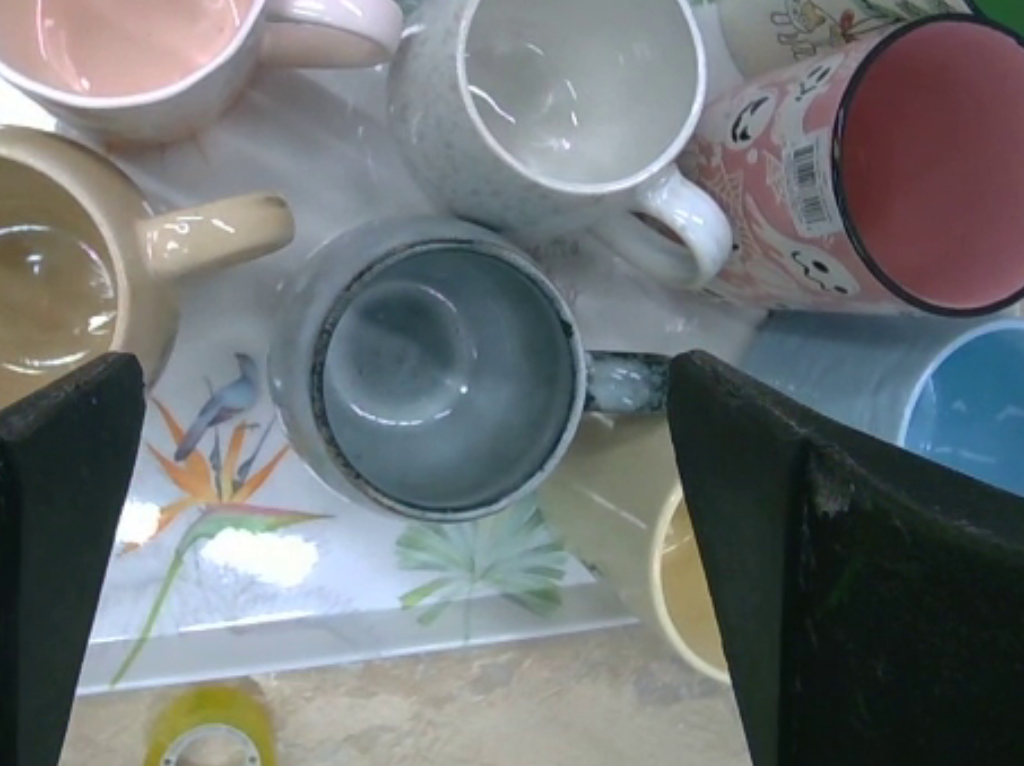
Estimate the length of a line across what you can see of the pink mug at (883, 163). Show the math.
Actual size ≈ 7.7 cm
Edge pixels: (857, 43), (917, 312)
Size in the image = sqrt((917 - 857)^2 + (312 - 43)^2) = 276 px
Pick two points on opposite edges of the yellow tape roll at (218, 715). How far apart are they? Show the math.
Actual size ≈ 4.4 cm
Edge pixels: (150, 744), (274, 744)
Size in the image = 274 - 150 = 124 px
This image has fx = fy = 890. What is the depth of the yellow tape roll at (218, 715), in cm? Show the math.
Depth = focal length * actual size / size in the image = 890 * 4.4 / 124 = 31.6 cm
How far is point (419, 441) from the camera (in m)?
0.317
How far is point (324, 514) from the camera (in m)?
0.330
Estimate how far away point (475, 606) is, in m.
0.341
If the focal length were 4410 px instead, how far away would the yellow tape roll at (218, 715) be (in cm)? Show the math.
Depth = focal length * actual size / size in the image = 4410 * 4.4 / 124 = 156.5 cm
